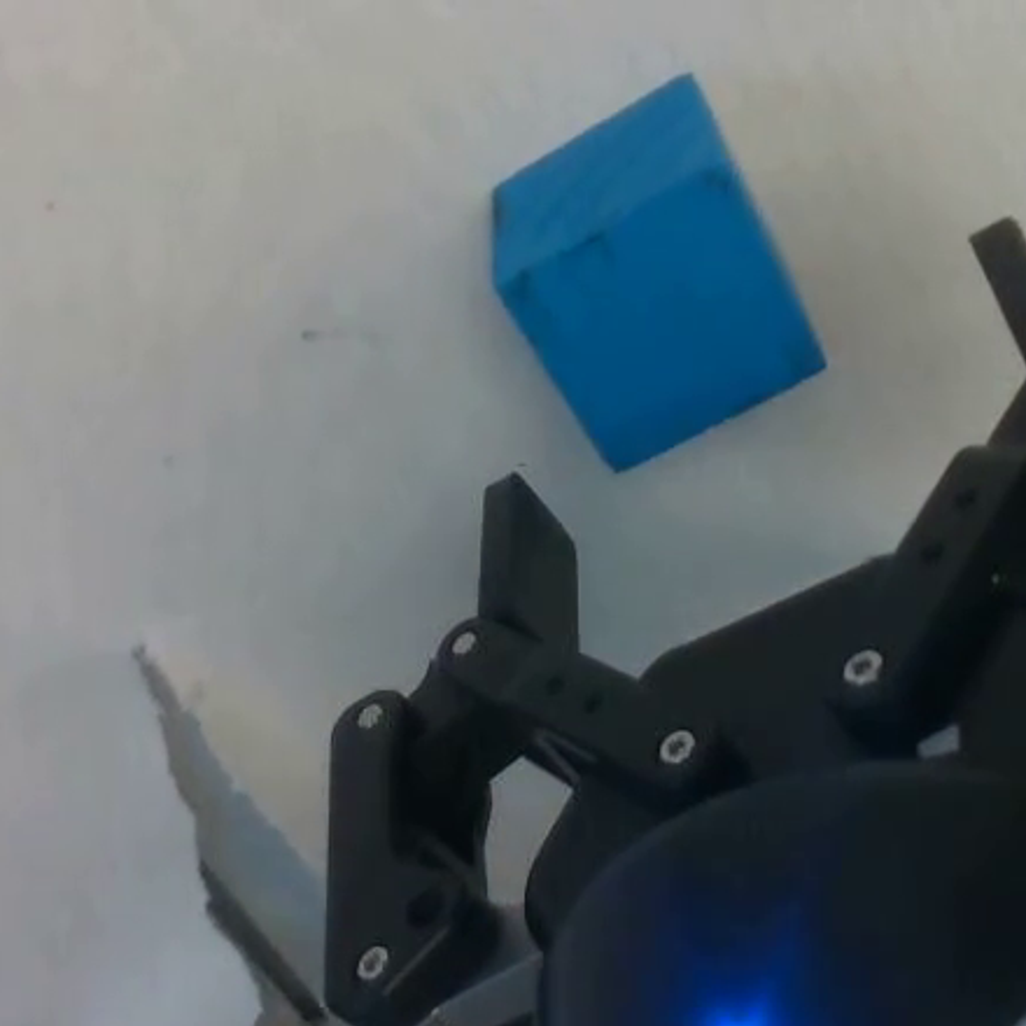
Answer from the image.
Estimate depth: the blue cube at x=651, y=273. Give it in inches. 10.4
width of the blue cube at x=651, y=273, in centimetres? 4.9
